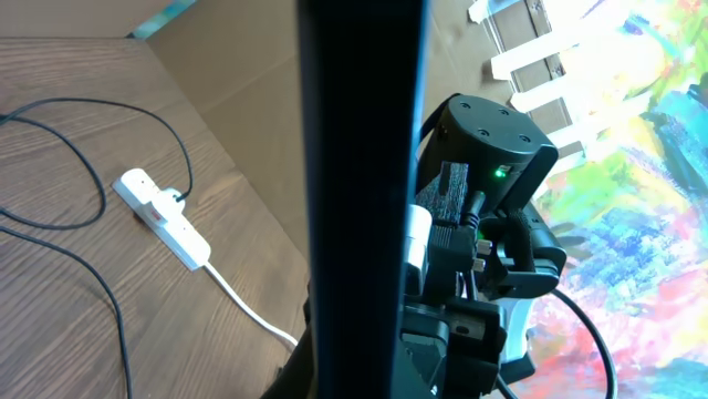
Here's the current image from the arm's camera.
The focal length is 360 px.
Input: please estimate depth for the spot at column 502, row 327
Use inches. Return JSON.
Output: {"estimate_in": 6.7}
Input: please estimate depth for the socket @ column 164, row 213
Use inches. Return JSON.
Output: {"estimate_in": 23.4}
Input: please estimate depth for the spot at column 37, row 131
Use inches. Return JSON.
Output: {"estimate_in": 20.3}
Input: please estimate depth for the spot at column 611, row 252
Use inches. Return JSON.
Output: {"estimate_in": 43.3}
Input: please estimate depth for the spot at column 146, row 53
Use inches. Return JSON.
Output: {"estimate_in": 33.5}
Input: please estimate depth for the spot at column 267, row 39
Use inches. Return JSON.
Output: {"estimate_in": 34.7}
